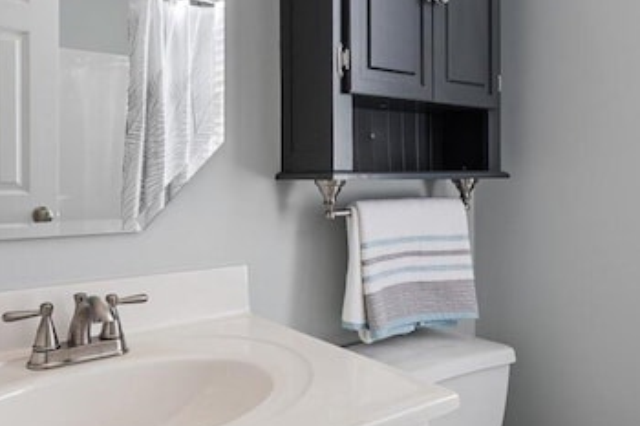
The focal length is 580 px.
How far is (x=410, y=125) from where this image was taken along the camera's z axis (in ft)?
5.10

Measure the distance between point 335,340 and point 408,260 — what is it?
274 millimetres

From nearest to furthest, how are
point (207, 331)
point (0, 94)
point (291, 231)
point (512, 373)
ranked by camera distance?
point (0, 94)
point (207, 331)
point (291, 231)
point (512, 373)

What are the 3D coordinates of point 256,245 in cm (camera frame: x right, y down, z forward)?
(-14, 7, 130)

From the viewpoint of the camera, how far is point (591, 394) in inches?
60.4

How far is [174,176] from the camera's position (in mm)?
1156

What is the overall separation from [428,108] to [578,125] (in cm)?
38

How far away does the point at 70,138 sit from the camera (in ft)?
3.34

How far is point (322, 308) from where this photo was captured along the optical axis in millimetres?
1429

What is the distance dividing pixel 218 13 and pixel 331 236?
589 millimetres

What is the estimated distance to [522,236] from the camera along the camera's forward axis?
165 centimetres

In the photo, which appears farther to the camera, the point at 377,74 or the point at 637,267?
the point at 637,267

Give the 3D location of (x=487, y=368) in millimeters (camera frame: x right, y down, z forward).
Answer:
(400, 371, 1443)

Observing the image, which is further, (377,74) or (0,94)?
(377,74)

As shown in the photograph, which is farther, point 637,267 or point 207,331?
point 637,267

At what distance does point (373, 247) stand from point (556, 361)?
66cm

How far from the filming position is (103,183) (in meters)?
1.06

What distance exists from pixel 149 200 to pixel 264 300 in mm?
365

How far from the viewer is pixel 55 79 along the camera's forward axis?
1.00m

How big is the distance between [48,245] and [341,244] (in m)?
0.69

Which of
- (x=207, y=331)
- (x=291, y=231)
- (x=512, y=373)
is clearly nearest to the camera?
(x=207, y=331)

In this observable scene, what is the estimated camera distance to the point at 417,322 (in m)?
1.38

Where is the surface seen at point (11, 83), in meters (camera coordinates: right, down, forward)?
(-0.53, -0.22, 0.95)
